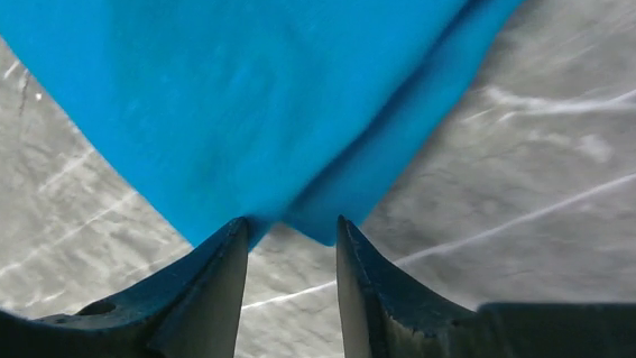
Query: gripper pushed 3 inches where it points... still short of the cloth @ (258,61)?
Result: nope
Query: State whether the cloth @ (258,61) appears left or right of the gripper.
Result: left
